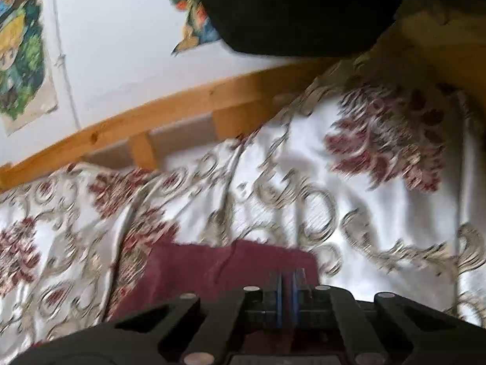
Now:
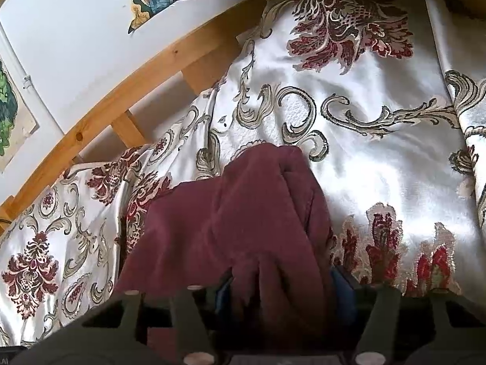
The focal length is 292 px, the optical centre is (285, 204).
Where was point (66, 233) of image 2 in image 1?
[55, 228]
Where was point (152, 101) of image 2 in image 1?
[175, 130]
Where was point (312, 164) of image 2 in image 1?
[323, 277]
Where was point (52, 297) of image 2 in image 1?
[27, 287]
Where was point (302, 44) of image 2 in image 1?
[339, 143]
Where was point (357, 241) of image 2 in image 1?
hidden
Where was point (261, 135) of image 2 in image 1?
[277, 220]
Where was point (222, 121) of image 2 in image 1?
[242, 188]
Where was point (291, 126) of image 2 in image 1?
[310, 229]
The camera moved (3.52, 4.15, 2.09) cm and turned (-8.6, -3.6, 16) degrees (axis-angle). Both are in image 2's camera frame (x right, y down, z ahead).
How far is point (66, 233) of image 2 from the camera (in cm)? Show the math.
In image 1: (55, 228)
Lens distortion: too large to triangulate
Estimated depth ≈ 47.6 cm
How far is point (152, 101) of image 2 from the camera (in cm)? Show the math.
In image 1: (175, 130)
Lens distortion: too large to triangulate
Estimated depth ≈ 52.2 cm
